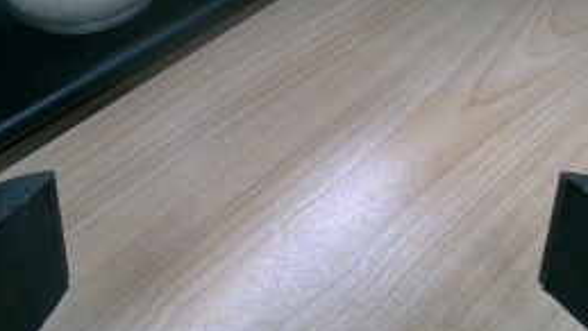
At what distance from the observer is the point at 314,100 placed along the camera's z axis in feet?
0.538

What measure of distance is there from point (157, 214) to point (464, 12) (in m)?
0.132

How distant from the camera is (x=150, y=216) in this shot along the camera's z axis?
140mm

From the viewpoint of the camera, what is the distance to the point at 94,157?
0.513ft

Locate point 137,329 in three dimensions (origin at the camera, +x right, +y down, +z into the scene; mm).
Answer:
(-39, 41, 119)

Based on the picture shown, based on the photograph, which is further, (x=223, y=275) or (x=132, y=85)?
(x=132, y=85)

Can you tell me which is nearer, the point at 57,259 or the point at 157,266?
the point at 57,259

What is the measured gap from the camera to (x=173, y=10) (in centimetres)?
18.5

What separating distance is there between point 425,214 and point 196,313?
0.065 meters

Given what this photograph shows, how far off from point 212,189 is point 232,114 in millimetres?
31

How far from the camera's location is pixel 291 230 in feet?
0.437

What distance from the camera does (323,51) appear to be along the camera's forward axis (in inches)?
7.08

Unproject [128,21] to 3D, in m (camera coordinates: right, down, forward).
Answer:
(-0.063, -0.055, 0.182)

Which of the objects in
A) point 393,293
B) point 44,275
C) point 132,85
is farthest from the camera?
point 132,85

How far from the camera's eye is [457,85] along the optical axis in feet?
0.533

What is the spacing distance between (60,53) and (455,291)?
15.3cm

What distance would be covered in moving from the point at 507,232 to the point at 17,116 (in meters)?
0.148

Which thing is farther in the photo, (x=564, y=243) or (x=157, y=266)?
(x=157, y=266)

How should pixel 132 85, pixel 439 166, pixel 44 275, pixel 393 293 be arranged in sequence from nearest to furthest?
1. pixel 44 275
2. pixel 393 293
3. pixel 439 166
4. pixel 132 85

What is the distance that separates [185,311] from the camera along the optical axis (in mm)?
121

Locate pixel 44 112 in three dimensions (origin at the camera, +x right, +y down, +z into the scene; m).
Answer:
(-0.082, -0.018, 0.154)

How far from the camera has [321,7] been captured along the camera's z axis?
19.7cm

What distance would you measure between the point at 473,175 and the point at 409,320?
0.046 meters
